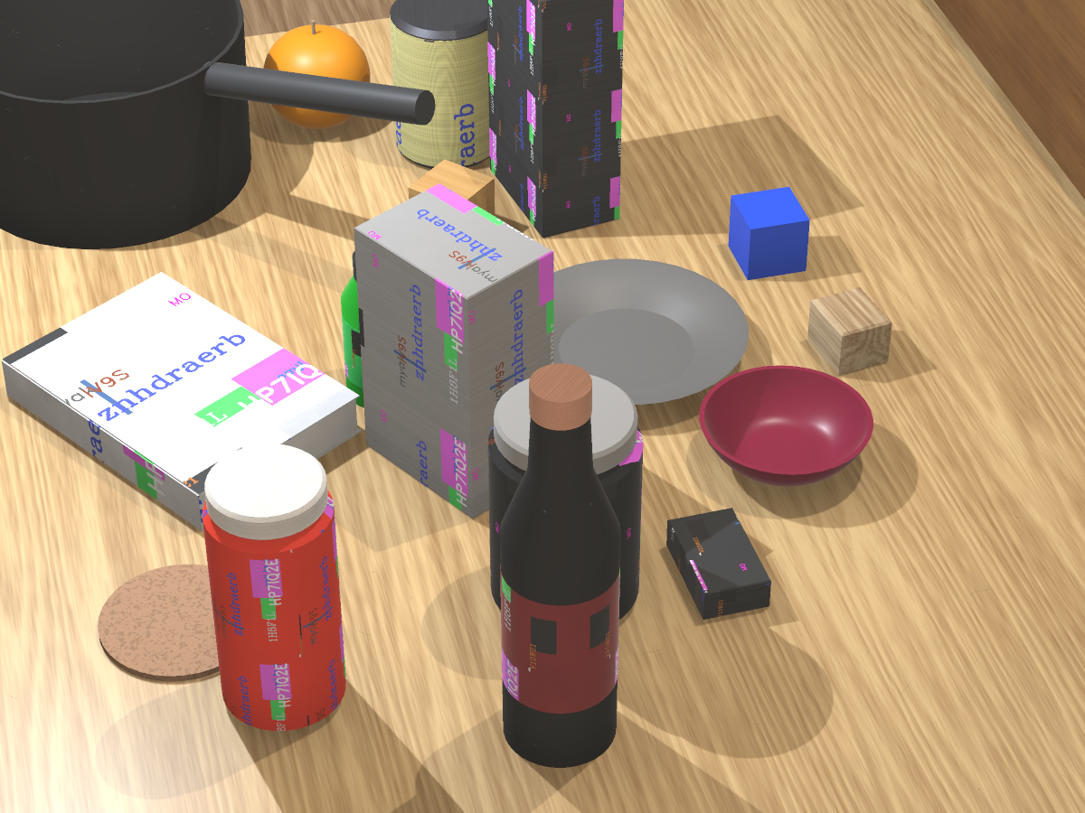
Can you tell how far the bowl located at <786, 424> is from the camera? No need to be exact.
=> about 1.6 m
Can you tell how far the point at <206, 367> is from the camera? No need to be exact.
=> about 1.6 m
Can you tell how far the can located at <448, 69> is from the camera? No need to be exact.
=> about 1.7 m
